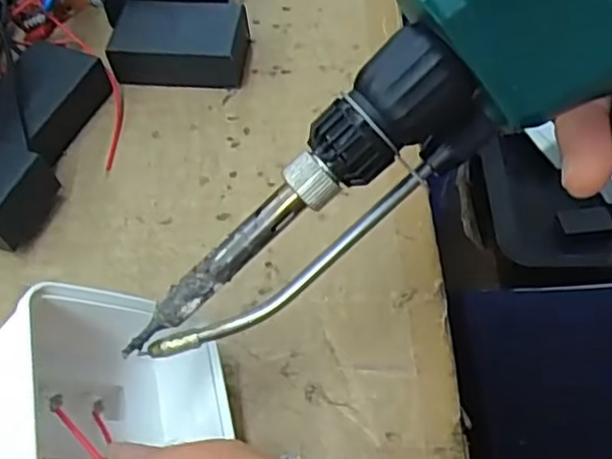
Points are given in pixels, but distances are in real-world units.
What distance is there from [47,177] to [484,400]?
26.4 cm

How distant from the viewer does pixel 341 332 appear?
205 mm

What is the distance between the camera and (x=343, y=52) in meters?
0.268

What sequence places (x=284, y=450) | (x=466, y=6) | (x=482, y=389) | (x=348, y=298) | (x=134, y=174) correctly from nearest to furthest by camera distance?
(x=466, y=6), (x=284, y=450), (x=348, y=298), (x=134, y=174), (x=482, y=389)

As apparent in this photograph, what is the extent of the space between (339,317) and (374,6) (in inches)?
5.59

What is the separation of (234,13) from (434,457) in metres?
0.174

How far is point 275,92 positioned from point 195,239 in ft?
0.225

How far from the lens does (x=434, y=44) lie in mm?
146

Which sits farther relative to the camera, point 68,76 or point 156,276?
point 68,76

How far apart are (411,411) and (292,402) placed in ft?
0.110

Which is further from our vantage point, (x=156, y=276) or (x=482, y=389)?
(x=482, y=389)

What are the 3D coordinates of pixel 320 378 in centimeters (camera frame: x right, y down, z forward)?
(0.4, 4.3, 19.9)

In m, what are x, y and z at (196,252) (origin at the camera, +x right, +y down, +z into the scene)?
(-0.036, 0.007, 0.224)

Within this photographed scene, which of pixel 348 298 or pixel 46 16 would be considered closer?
pixel 348 298

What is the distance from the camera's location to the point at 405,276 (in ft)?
0.699

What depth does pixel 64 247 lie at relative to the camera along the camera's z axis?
0.227 metres

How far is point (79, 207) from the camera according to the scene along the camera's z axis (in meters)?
0.235

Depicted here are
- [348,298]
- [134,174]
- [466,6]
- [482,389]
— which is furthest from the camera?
[482,389]

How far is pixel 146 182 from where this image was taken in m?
0.240

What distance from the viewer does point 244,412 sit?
7.65 inches

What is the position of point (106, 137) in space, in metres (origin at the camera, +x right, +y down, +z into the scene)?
(-0.073, -0.034, 0.253)

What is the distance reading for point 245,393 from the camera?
197 millimetres

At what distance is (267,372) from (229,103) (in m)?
0.107
